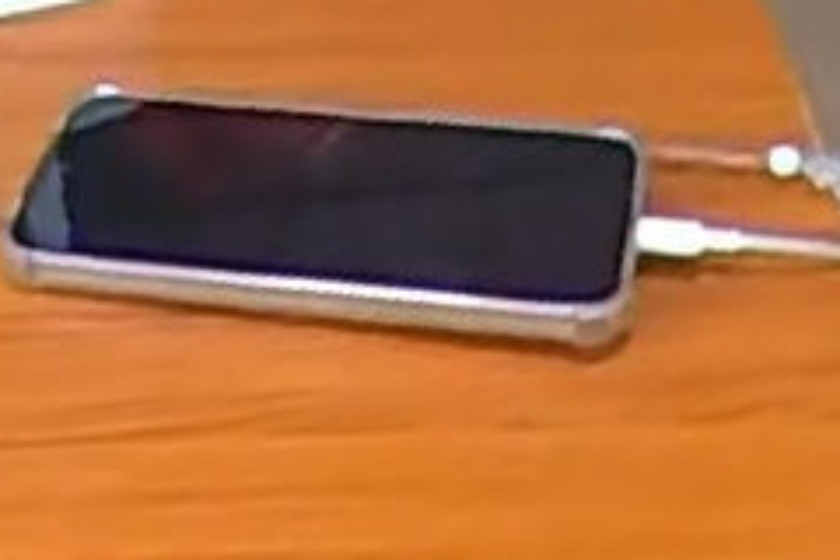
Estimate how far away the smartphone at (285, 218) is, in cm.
59.2
